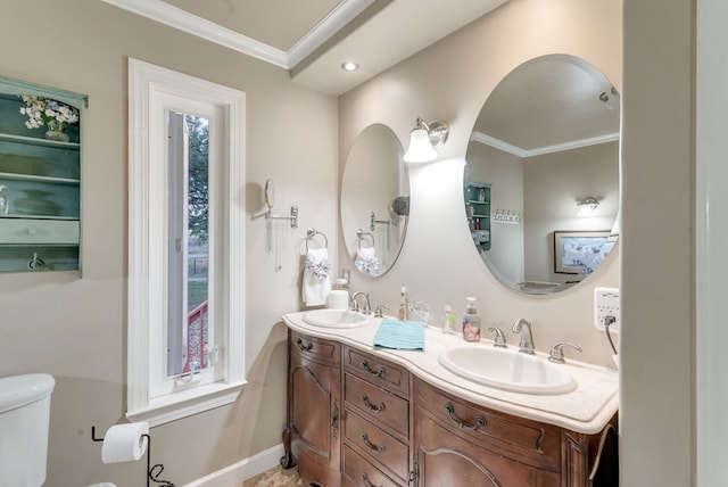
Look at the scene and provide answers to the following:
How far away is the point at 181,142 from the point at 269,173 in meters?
0.52

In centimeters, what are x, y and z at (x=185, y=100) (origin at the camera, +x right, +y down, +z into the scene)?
(-104, -83, 183)

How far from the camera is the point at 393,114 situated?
2031 mm

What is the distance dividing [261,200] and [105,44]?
1.05 meters

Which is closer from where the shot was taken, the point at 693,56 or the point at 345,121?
the point at 693,56

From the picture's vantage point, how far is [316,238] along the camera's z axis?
2340 mm

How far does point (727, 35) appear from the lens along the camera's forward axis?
0.49 meters

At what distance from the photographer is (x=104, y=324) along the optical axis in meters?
1.51

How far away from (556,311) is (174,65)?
228 centimetres

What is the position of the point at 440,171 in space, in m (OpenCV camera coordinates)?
(0.43, -0.41, 1.76)

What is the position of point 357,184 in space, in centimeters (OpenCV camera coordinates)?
(-5, -43, 232)

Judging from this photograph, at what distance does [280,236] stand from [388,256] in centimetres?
75

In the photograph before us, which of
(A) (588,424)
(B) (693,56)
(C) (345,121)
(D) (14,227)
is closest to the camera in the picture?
(B) (693,56)

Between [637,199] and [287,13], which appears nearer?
[637,199]

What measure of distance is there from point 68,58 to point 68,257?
3.02 feet

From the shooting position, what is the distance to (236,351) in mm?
1913

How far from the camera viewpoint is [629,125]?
22.9 inches

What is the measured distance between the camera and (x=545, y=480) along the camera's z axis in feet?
2.85

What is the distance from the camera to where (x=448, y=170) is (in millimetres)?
1717

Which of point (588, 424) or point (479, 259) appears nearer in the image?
point (588, 424)

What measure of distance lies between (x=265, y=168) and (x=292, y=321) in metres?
1.01

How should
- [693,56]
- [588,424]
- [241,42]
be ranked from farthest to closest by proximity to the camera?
[241,42], [588,424], [693,56]

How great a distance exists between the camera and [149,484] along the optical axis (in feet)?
5.16
